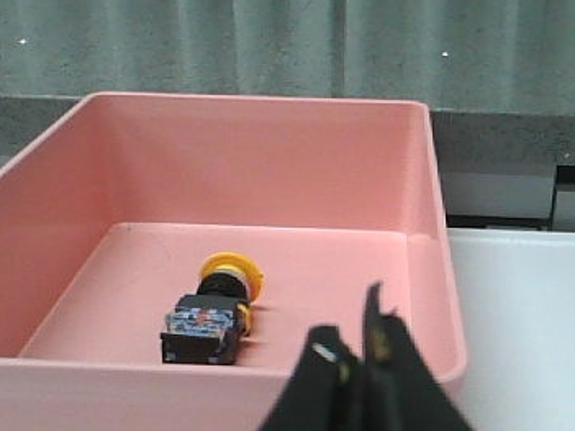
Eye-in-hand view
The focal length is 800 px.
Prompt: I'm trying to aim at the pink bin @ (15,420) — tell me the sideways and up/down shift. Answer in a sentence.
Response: Go 4.8 inches left and 4.6 inches down.

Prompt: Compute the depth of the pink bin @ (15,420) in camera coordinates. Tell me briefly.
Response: Looks like 11.4 inches.

